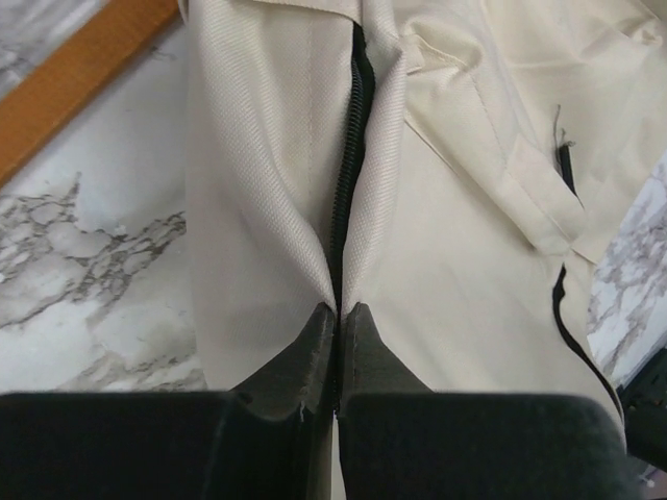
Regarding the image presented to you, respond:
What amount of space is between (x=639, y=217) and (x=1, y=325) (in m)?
0.523

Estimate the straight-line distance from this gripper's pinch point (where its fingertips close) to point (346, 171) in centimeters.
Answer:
4.9

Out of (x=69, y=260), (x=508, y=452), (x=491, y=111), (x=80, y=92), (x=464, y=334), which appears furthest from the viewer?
(x=464, y=334)

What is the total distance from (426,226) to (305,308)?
148 mm

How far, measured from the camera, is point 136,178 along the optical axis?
23.0cm

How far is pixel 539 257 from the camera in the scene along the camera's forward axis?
34.0cm

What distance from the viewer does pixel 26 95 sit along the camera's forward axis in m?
0.187

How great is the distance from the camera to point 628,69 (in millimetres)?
302

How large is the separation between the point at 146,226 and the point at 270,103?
10.7cm

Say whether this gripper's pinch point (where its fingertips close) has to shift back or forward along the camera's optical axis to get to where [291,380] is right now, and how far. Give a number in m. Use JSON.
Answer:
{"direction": "back", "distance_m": 0.065}

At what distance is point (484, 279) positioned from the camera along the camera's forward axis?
311 millimetres

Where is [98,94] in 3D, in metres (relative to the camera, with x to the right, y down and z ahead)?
(-0.109, -0.073, 0.218)

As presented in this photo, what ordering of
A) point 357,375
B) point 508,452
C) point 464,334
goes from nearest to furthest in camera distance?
1. point 508,452
2. point 357,375
3. point 464,334

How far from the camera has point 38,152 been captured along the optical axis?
0.211m

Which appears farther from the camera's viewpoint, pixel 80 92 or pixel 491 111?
pixel 491 111

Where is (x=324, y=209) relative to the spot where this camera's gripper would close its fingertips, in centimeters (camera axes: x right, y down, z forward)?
(-0.7, -3.5, 1.3)

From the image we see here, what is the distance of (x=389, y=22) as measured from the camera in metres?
0.194

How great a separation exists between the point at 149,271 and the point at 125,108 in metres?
0.080

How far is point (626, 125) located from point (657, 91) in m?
0.036

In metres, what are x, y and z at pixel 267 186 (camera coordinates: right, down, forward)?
(-0.021, -0.020, 0.147)

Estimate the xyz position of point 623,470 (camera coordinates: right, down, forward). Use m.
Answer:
(0.020, 0.015, 0.030)

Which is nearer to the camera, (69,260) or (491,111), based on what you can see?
(69,260)

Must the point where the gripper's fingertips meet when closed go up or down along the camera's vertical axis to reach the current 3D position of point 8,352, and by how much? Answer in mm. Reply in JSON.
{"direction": "down", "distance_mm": 27}

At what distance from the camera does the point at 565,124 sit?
0.318m

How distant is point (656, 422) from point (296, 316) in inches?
18.82

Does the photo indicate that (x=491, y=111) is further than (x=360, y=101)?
Yes

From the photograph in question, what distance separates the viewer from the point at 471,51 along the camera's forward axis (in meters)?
0.240
